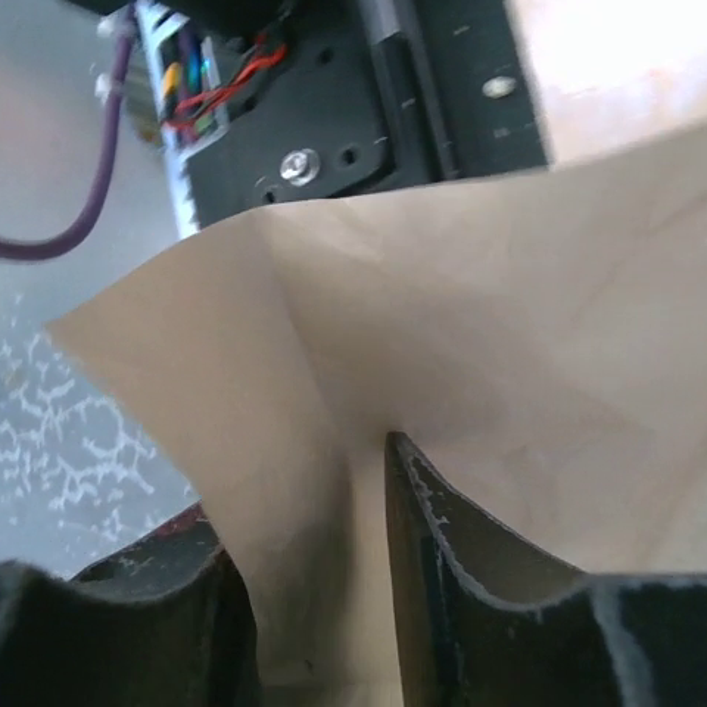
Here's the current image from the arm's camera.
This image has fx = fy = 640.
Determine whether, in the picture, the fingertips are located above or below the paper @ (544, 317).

Below.

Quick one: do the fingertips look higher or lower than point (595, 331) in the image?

Lower.

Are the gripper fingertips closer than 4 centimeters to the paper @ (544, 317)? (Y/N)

N.

